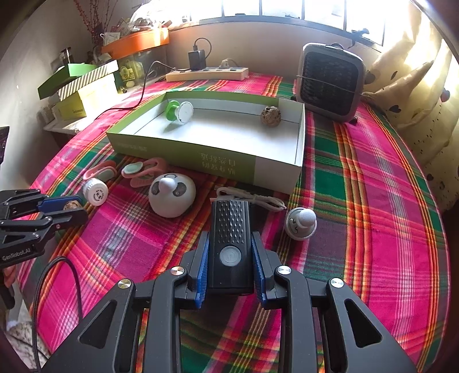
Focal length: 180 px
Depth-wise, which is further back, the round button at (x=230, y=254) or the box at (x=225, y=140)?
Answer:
The box.
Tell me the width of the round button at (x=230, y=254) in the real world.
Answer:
Approx. 0.5 in.
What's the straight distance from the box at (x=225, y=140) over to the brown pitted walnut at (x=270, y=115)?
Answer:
Approx. 2.7 in.
